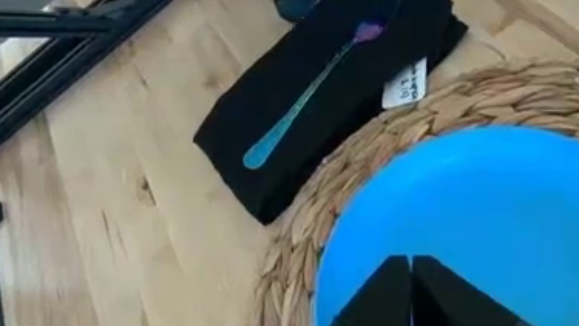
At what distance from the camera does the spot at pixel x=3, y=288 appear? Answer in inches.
20.4
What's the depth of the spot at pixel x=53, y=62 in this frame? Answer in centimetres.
63.5
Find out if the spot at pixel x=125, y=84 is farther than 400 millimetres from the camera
yep
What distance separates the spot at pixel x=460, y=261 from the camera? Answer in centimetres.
28.7
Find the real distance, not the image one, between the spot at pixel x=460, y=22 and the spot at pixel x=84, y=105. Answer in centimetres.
41.8
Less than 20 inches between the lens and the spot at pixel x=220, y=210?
yep
